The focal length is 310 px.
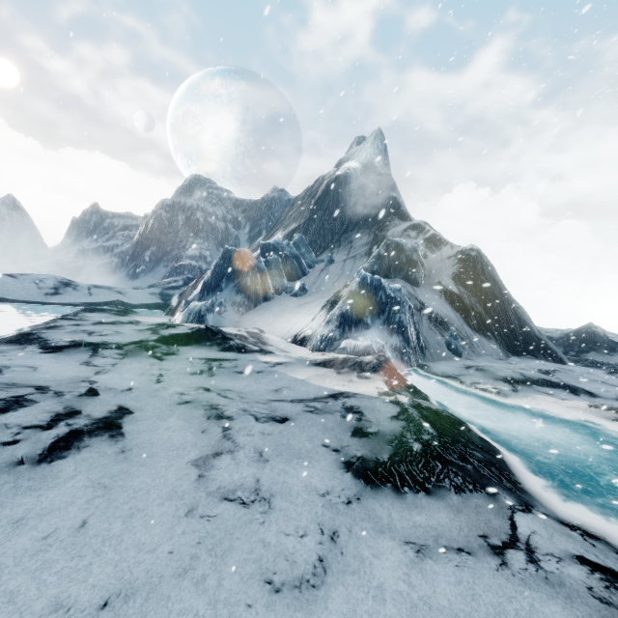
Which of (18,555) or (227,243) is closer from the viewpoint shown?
(18,555)

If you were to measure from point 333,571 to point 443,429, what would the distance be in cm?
505

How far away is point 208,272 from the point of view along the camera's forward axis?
30.6m

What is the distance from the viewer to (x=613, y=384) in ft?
63.4

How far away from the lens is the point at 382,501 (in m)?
5.64

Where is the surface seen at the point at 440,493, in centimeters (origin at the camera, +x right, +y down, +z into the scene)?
(257, 361, 604)

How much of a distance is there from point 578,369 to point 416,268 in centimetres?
1437

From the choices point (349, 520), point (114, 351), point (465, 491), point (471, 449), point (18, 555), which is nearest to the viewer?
point (18, 555)

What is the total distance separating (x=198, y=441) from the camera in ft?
22.7

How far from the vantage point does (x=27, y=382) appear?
875 centimetres

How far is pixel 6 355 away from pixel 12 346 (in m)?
2.18

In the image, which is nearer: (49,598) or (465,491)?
(49,598)

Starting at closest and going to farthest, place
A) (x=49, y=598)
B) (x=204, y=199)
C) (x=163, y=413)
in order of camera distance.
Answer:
(x=49, y=598) < (x=163, y=413) < (x=204, y=199)

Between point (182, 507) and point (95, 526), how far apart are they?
113cm

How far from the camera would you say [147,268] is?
63.9m

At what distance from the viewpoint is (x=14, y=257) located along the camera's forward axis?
243 feet

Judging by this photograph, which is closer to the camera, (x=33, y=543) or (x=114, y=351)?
(x=33, y=543)

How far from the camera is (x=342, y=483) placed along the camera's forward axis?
5.94 m

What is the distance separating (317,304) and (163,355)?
51.5 feet

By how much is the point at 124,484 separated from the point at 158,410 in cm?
319

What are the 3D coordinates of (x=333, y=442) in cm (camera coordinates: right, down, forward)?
(58, 313, 723)

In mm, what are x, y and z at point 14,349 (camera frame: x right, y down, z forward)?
(-11889, 1615, 12453)

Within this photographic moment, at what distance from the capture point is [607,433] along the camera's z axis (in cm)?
1148
